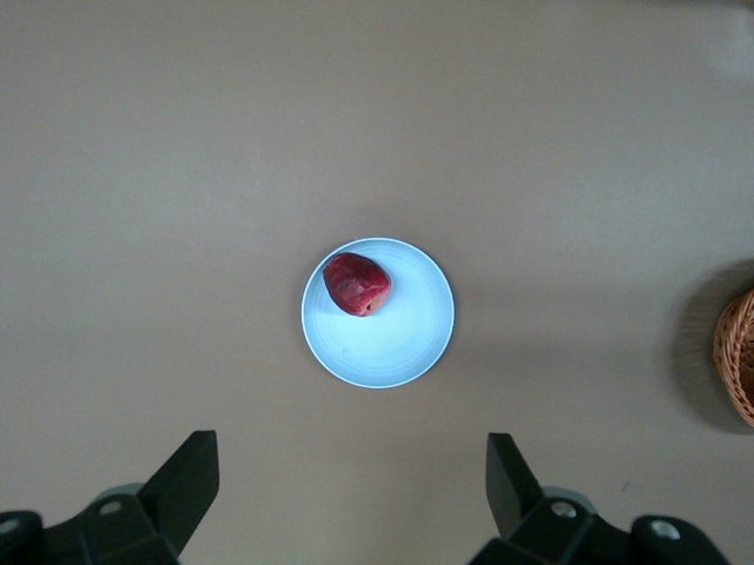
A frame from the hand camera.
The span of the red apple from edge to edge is 0.083 metres.
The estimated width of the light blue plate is 0.199 metres.
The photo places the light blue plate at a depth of 0.621 metres.
